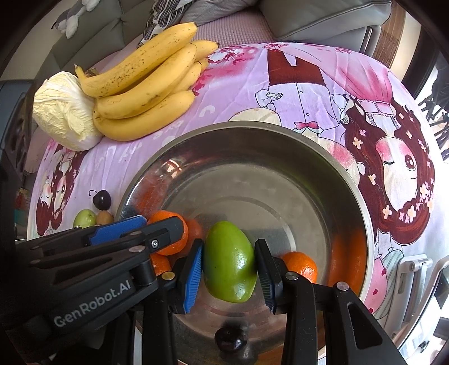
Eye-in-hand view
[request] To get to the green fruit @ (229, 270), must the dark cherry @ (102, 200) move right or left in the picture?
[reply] Right
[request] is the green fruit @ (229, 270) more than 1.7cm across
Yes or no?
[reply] Yes
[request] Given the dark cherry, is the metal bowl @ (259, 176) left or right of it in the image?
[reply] Right
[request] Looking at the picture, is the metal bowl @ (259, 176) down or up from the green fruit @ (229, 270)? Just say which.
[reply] Up
